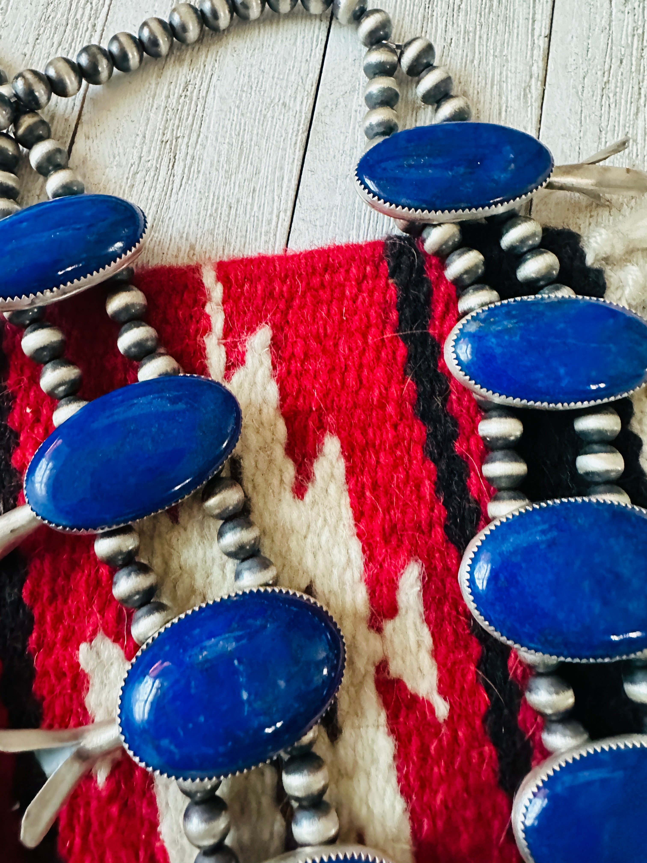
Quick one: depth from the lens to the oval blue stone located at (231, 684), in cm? Somewhere near 16.6cm.
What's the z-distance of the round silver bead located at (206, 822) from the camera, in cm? Roughly 16.8cm from the viewpoint.
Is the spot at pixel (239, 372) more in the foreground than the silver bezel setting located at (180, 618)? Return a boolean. False
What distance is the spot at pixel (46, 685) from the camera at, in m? It's 0.183m away.
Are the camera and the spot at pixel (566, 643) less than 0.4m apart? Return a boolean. True
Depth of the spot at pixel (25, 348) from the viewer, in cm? Depth: 19.7cm.
